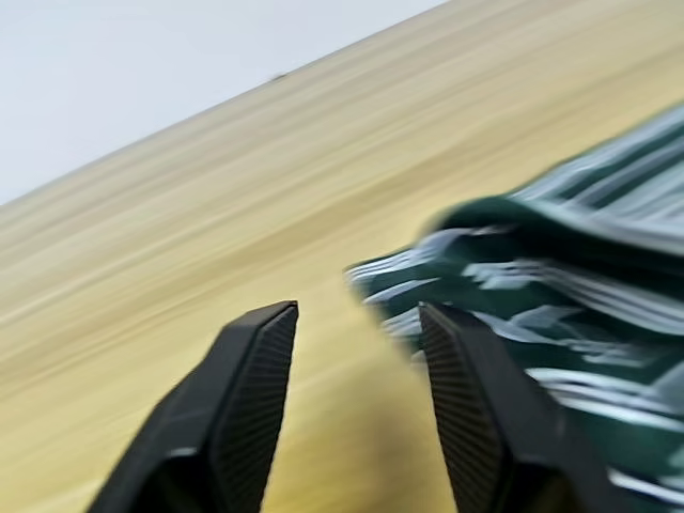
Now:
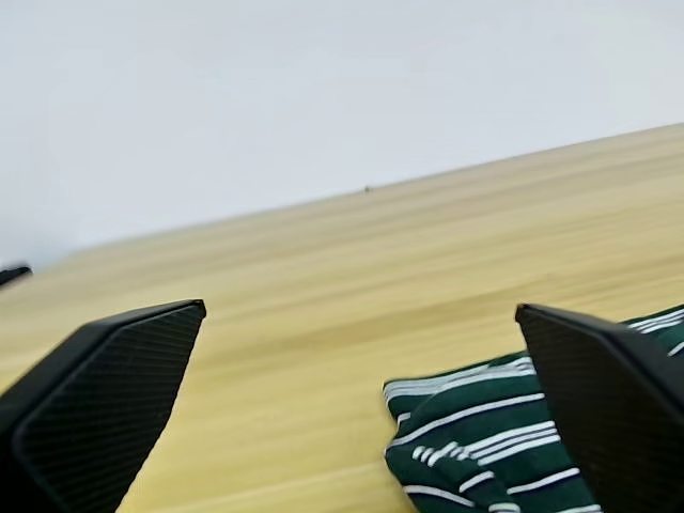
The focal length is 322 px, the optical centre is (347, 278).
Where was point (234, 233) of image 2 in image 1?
[140, 155]
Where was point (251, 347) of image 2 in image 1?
[190, 276]
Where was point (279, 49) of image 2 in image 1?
out of view
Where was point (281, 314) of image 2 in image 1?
[218, 232]
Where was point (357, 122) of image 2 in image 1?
out of view
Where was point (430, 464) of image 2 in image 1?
moved
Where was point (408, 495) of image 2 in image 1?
moved
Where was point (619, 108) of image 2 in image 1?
out of view
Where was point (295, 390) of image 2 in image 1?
[252, 309]
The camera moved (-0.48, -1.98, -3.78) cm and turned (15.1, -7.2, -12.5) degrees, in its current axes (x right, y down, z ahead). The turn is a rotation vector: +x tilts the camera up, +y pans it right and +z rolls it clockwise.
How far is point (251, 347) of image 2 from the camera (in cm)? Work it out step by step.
In image 1: (190, 276)
Lens distortion: small
Corrected for the turn = (190, 276) rotated by (-15.1, 7.2, 12.5) degrees = (230, 331)
Shift in x = 230 - 251 = -21 px
Pixels from centre = 230 - 347 = -117 px
Depth = (focal length * move right - pixels from centre * move ahead) / shift = (322 * (-0.48) - (-117) * (-3.78)) / (-21) = (-154.56 - 442.26) / (-21) = -596.82 / (-21) = 28.4 cm
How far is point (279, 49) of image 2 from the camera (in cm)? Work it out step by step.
In image 1: out of view, so can't triangulate
Depth by eye ~ 53.9 cm
